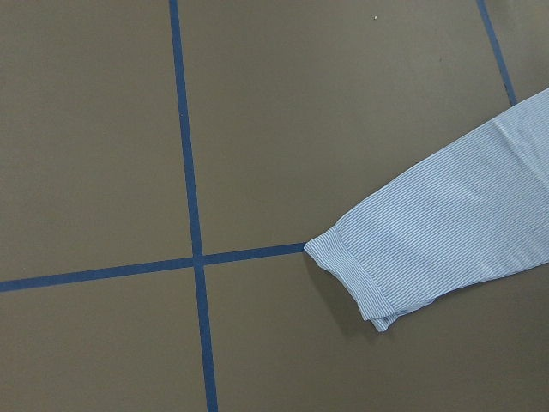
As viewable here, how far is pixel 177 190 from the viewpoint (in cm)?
42.5

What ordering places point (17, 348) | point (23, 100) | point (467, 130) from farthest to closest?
point (467, 130) > point (23, 100) > point (17, 348)

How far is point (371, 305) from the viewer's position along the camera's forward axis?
39.8 centimetres

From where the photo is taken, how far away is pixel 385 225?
430 mm

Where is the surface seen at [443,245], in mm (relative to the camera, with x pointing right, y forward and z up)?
(183, 434, -41)

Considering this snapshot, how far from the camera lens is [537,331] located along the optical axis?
1.385 feet

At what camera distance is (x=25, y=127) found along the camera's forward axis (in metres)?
0.428

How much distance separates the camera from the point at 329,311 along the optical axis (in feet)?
1.342

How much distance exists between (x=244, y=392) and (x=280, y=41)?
1.291 feet

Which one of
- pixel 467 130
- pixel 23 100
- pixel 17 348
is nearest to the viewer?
pixel 17 348

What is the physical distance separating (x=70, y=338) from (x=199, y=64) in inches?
12.68

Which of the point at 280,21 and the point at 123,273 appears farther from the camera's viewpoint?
the point at 280,21

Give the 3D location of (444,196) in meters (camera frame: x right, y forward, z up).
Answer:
(0.190, 0.446, 0.014)

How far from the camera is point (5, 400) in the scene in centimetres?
36.2

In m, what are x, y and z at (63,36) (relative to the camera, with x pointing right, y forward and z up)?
(-0.245, 0.459, 0.198)

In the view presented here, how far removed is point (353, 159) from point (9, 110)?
381 millimetres

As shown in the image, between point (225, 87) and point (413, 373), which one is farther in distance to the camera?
point (225, 87)

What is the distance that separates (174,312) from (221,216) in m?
0.107

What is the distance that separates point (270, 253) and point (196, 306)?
91mm

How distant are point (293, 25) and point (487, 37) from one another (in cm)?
25.3

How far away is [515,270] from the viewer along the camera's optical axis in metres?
0.435

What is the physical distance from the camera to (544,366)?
0.414 metres

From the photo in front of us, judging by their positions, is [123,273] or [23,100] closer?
[123,273]
